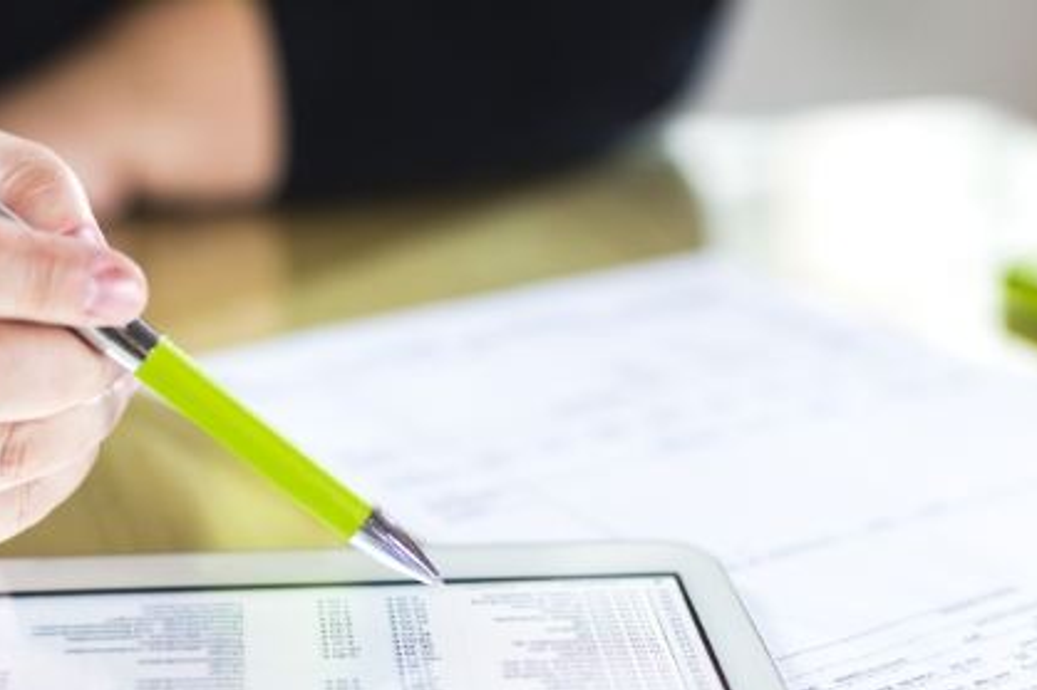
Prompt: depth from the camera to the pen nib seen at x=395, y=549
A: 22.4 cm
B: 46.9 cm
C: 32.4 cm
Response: B

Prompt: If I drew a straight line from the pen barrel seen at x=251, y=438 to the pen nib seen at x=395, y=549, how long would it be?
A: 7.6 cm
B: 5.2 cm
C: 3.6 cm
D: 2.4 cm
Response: C

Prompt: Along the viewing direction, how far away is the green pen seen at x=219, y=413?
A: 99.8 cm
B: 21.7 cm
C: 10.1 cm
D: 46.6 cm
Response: D

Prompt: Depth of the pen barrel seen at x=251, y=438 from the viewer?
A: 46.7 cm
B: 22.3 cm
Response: A

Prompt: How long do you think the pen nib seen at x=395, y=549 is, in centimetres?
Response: 1.9 cm

